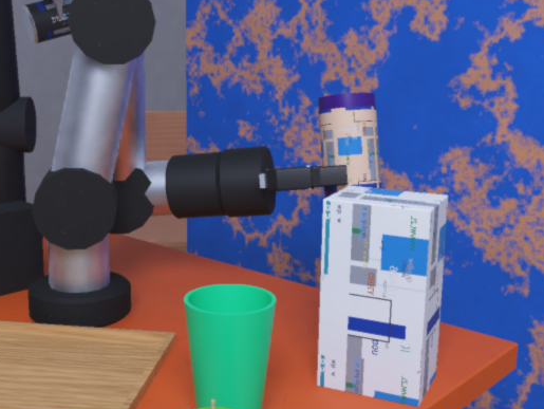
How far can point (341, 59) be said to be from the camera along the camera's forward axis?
124.4 centimetres

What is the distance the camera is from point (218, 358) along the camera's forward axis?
1.931ft

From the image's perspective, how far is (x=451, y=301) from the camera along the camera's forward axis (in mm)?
1186

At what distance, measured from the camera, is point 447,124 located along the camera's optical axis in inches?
45.06

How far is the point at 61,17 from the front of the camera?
1470 millimetres

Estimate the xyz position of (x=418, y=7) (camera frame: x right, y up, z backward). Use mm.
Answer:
(214, 287, -1144)

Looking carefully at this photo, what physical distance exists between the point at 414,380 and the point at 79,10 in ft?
1.519

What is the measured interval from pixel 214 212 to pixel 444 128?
423mm

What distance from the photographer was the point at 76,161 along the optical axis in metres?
0.796

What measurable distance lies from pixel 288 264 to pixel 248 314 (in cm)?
80.4

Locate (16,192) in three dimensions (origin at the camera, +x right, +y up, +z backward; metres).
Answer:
(-0.363, 0.016, -1.104)

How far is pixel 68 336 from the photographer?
0.789m

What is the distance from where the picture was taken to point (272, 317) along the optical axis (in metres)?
0.603

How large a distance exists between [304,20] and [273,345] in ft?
2.170

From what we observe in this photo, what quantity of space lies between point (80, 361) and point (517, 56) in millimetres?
702

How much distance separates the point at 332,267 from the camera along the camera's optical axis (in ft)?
2.203

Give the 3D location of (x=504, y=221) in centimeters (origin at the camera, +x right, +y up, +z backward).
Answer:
(32.8, -2.4, -111.2)

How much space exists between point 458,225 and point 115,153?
56.2cm
